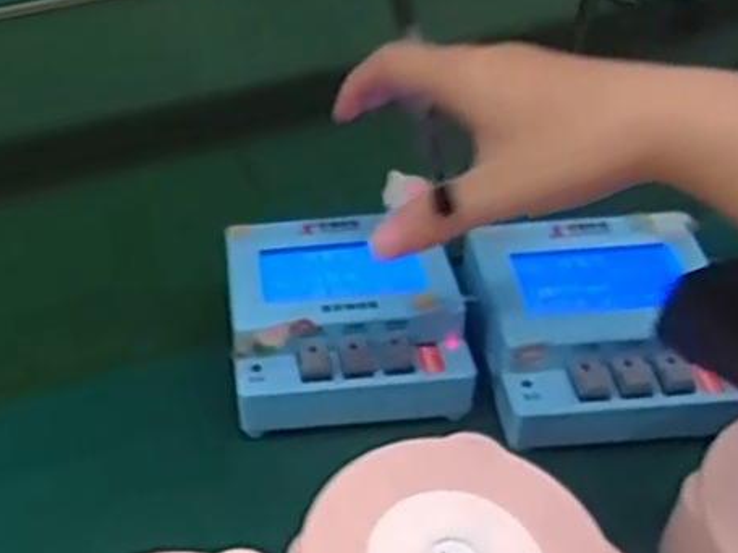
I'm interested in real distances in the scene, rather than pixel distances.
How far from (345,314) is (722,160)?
173 mm

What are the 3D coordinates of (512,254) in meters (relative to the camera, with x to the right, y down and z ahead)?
(0.064, -0.011, 0.466)

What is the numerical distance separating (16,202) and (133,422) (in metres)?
0.24

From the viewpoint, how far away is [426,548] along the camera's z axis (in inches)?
13.78

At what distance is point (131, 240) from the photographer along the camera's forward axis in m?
0.67

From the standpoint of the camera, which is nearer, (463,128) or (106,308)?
(463,128)

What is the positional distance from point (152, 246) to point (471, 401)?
303 mm

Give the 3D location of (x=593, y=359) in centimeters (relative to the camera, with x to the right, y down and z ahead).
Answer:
(9.3, 3.4, 43.6)

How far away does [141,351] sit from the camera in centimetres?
65.9

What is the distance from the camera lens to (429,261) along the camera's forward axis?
1.518ft

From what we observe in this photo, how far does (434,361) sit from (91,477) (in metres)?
0.19

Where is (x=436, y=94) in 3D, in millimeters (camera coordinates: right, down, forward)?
(25, -69, 376)

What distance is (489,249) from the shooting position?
1.532 feet

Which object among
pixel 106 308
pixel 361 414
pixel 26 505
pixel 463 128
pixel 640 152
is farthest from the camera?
pixel 106 308

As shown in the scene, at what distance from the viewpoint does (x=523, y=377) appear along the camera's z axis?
1.417 ft

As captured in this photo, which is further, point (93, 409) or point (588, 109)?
point (93, 409)

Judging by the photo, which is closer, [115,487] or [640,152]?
[640,152]

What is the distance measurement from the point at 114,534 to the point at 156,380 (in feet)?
0.26

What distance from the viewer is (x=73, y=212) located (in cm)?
66.6

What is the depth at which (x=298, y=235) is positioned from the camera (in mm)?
479

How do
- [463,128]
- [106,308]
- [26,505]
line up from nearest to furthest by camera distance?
[463,128]
[26,505]
[106,308]

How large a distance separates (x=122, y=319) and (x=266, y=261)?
23.4 centimetres

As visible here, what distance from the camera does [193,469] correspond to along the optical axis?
1.636 ft
